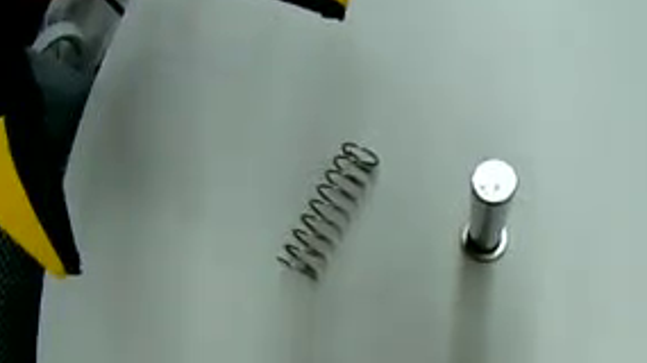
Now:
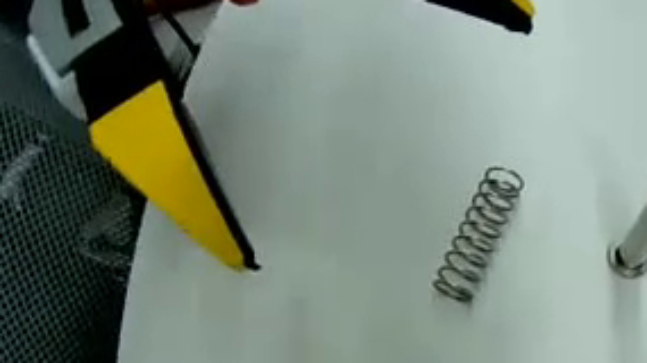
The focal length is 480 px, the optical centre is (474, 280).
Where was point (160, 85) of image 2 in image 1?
[2, 119]
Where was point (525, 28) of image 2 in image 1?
[339, 16]
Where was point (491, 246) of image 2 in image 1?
[341, 221]
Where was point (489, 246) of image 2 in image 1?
[339, 221]
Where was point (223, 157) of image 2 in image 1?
[126, 128]
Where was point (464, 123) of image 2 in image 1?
[338, 92]
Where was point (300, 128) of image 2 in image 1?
[191, 98]
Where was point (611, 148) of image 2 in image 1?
[488, 119]
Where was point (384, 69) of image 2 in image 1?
[274, 34]
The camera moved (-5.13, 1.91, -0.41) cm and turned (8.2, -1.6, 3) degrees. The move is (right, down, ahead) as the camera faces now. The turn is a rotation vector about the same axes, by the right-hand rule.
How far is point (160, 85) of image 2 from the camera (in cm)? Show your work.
Same point in image 1: (2, 119)
Lens distortion: too large to triangulate
Depth by eye ≈ 8.2 cm
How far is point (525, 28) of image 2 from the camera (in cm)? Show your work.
Same point in image 1: (339, 16)
Lens distortion: too large to triangulate
Depth by eye ≈ 12.2 cm
